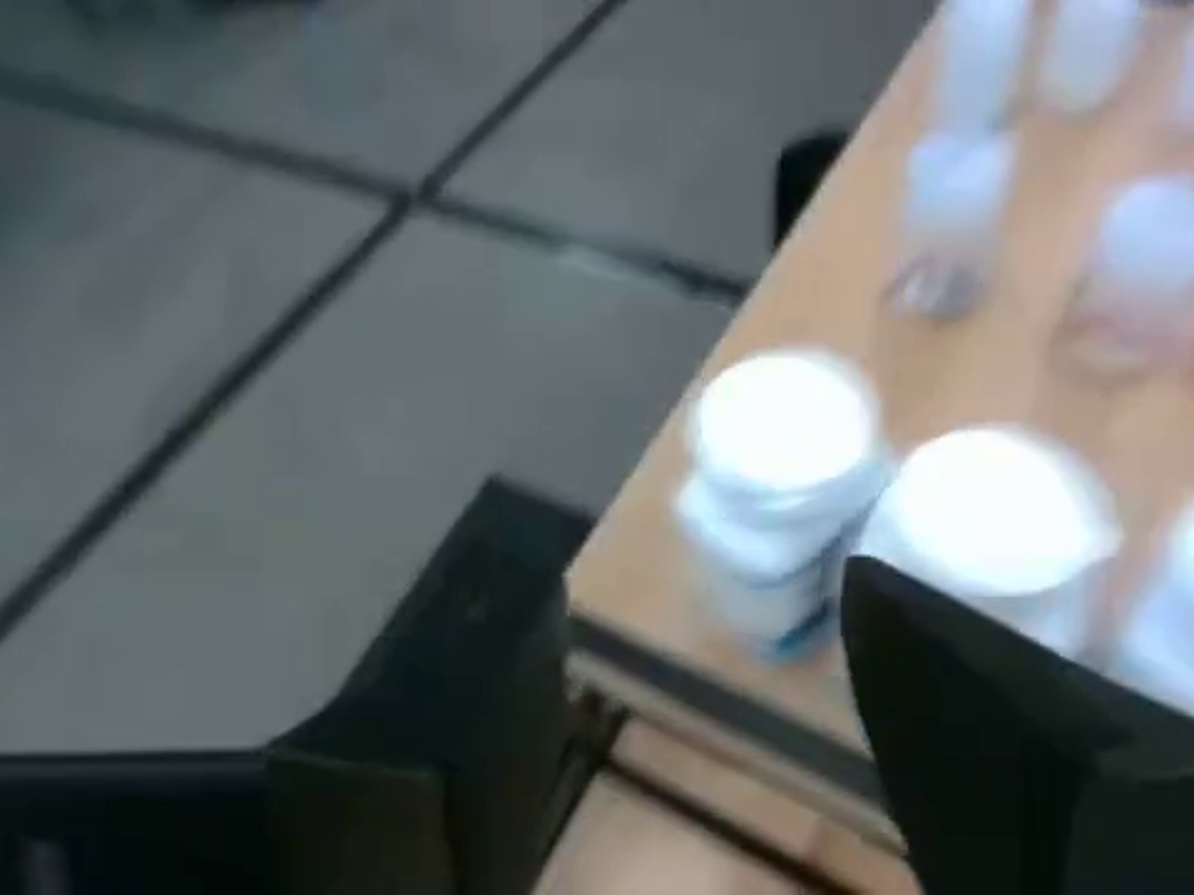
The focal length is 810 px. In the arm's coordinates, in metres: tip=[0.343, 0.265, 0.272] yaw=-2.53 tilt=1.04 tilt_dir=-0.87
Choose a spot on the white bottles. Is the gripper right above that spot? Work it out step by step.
White bottles: at (784, 461)
Spot straight below the gripper: (748, 836)
Error right in the picture: about 0.017 m
Error up in the picture: about 0.056 m
Picture right, in the arm's axes = (cos(yaw), sin(yaw)) = (cos(-2.53), sin(-2.53)) = (-0.819, -0.574)
Picture up, in the arm's axes = (-sin(yaw), cos(yaw)) = (0.574, -0.819)
Move = error right * picture right + error up * picture up = 0.017 * (-0.819, -0.574) + 0.056 * (0.574, -0.819) = (0.018, -0.056) m
Target = tip + move = (0.343, 0.265) + (0.018, -0.056) = (0.361, 0.209) m
Length of the move = sqrt(0.018^2 + (-0.056)^2) = 0.059 m
Lined up (within 0.02 m)? 0.059 >= 0.02, so no
